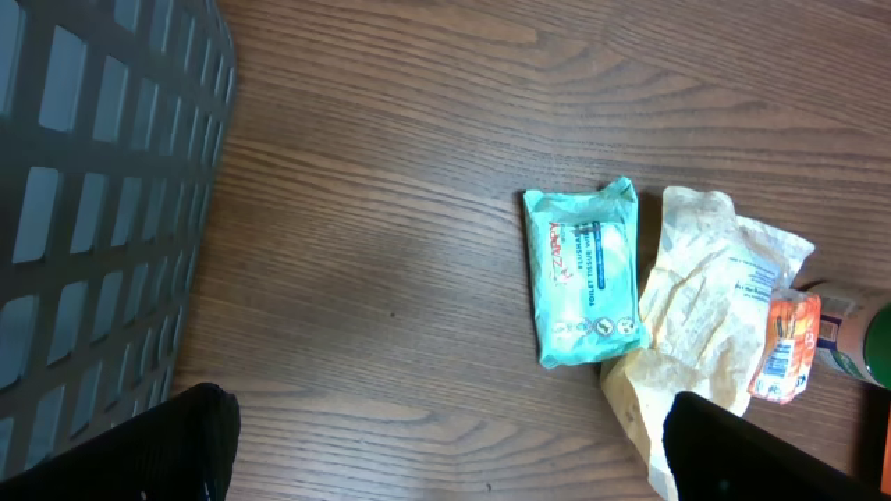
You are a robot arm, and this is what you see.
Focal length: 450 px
range to the orange packet at (777, 383) from gripper tips ... 0.32m
end effector tip to the teal packet at (579, 224) distance ... 0.23m
